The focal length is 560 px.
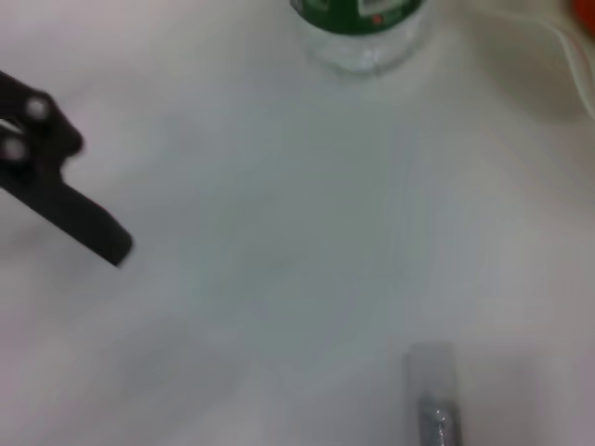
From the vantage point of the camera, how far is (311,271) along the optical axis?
0.730ft

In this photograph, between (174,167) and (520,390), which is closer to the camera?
(520,390)

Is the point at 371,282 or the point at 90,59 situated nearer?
the point at 371,282

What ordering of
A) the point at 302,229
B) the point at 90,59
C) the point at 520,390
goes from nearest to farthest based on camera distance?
the point at 520,390, the point at 302,229, the point at 90,59

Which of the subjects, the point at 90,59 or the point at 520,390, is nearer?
the point at 520,390

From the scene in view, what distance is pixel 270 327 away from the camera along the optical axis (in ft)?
0.714

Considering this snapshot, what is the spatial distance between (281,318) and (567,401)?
0.105 metres

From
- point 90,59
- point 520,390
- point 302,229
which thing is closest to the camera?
point 520,390

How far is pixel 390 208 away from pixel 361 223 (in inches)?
0.53

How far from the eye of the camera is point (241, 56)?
0.851ft

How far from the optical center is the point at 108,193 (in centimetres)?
24.5

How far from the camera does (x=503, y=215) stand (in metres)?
0.220

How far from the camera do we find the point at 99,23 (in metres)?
0.276

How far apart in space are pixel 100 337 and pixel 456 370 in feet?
0.451

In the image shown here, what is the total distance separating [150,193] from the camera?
0.243 m

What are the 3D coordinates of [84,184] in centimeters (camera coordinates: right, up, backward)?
(-9.6, 1.7, -24.8)

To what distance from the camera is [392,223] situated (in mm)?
225

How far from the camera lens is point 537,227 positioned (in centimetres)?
21.7

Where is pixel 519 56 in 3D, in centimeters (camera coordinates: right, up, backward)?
(9.1, 7.1, -24.1)

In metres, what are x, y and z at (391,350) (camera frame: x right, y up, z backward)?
(0.033, -0.047, -0.209)

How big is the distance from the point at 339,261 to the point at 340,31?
89 millimetres

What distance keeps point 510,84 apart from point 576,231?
0.068 metres

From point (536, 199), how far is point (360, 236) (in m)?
0.070
